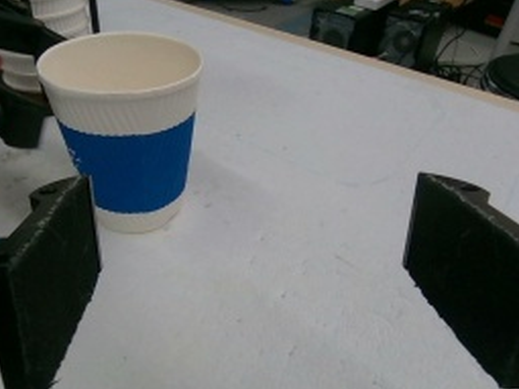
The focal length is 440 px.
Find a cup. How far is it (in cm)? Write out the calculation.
Location: (121, 78)
Edge pixels: (119, 33), (119, 231)
Size in pixels = 231 - 33 = 198 px
Physical size ~ 10.9 cm
Distance = focal length * physical size / size in pixels = 440 * 10.9 / 198 = 24.2 cm
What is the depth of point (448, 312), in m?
0.10
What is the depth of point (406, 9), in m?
1.61
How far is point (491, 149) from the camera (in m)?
0.34
